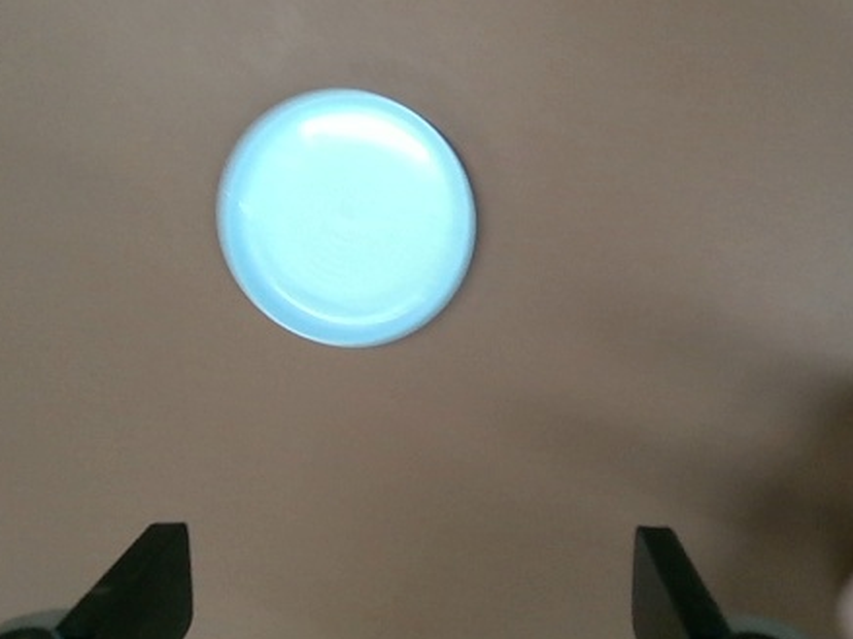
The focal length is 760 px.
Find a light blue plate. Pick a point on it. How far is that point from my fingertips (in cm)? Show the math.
Where the fingertips would meet: at (411, 568), depth ~ 16.4 cm
Light blue plate: at (346, 202), depth ~ 55.9 cm
Forward = object depth - fingertip depth = 55.9 - 16.4 = 39.5 cm
Right of the fingertips ~ -7.3 cm
Down from the fingertips ~ -12.2 cm
Distance = sqrt(forward**2 + right**2 + down**2) = sqrt(39.5**2 + (-7.3)**2 + (-12.2)**2) = 42.0 cm
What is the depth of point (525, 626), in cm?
59.7
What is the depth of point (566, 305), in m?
0.564
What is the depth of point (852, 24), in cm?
52.7
